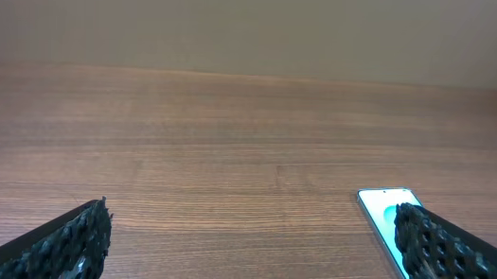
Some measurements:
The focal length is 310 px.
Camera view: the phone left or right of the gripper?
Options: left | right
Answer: right
